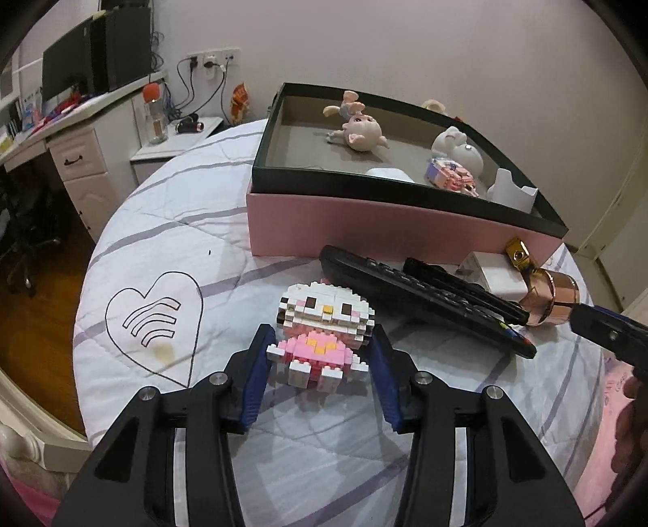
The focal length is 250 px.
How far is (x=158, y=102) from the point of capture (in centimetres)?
65.8

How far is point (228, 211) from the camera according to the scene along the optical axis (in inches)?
6.67

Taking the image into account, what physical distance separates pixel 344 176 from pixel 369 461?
0.135 meters

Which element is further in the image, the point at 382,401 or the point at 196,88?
the point at 196,88

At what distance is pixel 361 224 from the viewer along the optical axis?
5.38 inches

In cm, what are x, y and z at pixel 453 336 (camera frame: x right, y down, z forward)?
(8.2, 4.3, 13.2)

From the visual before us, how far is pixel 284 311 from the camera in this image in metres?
0.110

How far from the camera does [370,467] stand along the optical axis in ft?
0.273

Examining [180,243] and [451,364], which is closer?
[451,364]

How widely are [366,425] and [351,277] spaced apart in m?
0.073

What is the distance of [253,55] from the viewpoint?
758 mm

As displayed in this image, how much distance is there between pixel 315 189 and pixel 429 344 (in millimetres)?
105

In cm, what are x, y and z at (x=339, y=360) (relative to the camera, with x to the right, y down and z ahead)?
(0.9, 3.7, 9.3)

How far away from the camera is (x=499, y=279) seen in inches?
5.70

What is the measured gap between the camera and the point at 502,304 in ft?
0.387

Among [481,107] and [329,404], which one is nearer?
[329,404]

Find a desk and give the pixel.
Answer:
(77, 134)

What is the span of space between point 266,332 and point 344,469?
7.3cm
